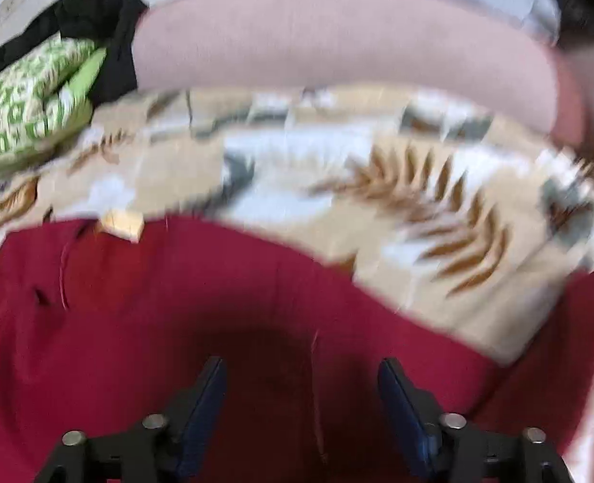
closer one (pixel <295, 62>, pixel <403, 474>): Pixel <403, 474>
depth reading for pixel <59, 322>: 0.159 m
distance pixel <255, 292> to pixel <485, 246>: 0.174 m
depth of pixel <433, 314>: 0.163 m
front-most of pixel <237, 228>, pixel <255, 292>: Pixel <255, 292>
direct distance pixel <403, 474>–pixel <237, 228>: 0.180 m
lens-to-pixel <485, 246> distance: 0.196 m
